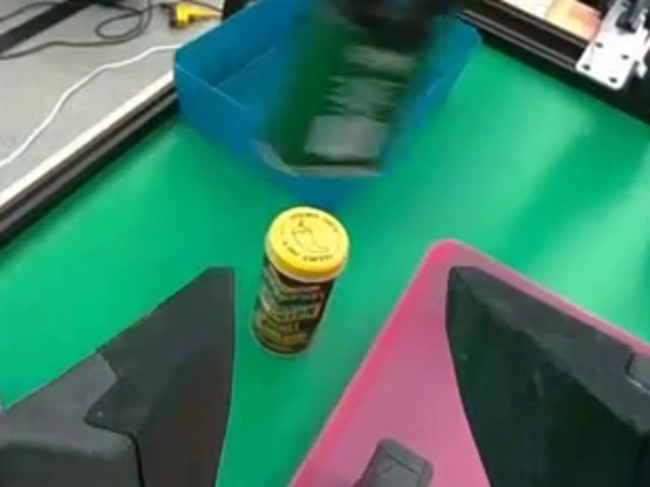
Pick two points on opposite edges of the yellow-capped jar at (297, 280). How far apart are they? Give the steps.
Physical size ≈ 4.2 cm
Endpoints: (265, 270), (330, 291)
Size in the image = √((330 − 265)² + (291 − 270)²) = 68 px
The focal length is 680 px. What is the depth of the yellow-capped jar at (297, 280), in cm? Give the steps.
Depth = focal length × physical size ÷ size in the image = 680 × 4.2 ÷ 68 = 42.0 cm
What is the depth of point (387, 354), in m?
0.476
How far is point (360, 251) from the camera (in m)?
0.547
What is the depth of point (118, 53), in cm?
198.5
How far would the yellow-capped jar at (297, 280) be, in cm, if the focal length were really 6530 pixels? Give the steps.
Depth = focal length × physical size ÷ size in the image = 6530 × 4.2 ÷ 68 = 403.3 cm
